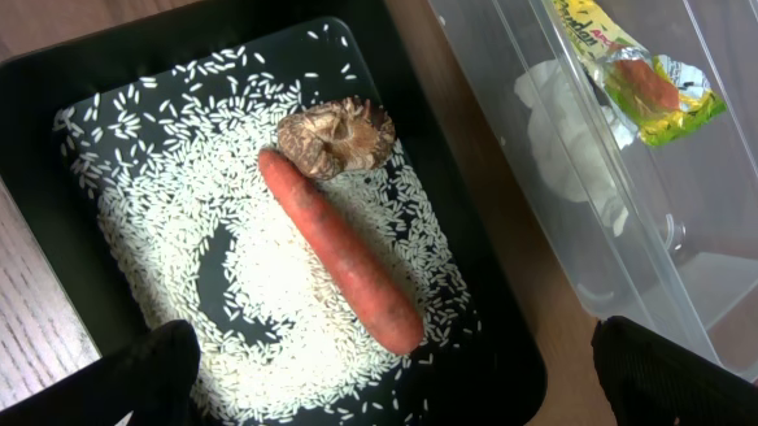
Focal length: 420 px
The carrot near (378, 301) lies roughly 13.0 cm from the fingertips.
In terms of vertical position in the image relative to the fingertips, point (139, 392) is further down.
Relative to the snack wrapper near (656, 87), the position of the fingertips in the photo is lower.
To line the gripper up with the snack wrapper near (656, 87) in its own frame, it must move 2.3 cm up.
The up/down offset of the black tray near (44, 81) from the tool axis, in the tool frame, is 3.5 cm up.
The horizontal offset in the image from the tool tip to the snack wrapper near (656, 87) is 14.3 cm to the right.
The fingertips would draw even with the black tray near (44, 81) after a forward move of 12.1 cm.
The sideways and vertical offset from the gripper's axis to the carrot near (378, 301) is 0.9 cm to the left and 7.7 cm down.
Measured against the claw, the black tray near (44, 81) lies left.
